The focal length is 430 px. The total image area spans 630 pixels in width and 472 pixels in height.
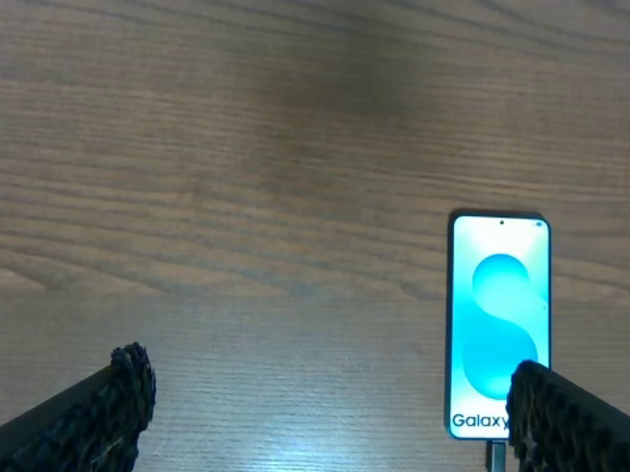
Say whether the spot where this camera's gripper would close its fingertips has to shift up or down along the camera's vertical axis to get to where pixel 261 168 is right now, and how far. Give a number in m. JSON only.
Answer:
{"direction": "up", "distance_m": 0.082}

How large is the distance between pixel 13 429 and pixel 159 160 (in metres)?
0.256

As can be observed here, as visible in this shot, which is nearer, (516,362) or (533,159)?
(516,362)

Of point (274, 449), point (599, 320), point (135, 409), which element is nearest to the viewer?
point (135, 409)

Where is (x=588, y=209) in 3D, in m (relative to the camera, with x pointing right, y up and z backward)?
(0.210, 0.021, -0.317)

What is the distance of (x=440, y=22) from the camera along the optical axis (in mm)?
322

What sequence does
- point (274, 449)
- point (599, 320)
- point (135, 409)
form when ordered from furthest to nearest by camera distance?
point (599, 320) > point (274, 449) > point (135, 409)

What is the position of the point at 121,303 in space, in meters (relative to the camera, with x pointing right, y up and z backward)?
(-0.129, -0.045, -0.289)

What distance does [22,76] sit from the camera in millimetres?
298

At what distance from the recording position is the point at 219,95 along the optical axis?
30.6cm

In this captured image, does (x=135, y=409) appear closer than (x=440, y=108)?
Yes

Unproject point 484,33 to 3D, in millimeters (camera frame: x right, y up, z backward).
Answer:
(132, 157, -324)

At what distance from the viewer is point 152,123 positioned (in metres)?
0.301

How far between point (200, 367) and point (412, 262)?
163 millimetres

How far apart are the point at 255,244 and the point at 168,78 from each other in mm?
133

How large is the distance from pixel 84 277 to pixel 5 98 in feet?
0.440

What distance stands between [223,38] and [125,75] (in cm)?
7.4

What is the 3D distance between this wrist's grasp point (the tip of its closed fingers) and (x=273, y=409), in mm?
214

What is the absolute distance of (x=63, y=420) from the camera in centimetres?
7.0

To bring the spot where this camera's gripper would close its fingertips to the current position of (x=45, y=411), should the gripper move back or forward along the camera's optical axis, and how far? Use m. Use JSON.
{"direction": "back", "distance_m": 0.025}

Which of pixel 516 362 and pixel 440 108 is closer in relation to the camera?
pixel 516 362

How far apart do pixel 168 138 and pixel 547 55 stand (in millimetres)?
295

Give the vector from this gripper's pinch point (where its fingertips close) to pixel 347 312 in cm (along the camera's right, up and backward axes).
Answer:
(2.0, -2.0, -20.3)

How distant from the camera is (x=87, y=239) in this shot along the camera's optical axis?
0.291 metres

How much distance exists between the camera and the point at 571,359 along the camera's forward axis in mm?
306

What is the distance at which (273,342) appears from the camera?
0.293m

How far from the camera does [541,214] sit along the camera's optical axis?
1.030 feet
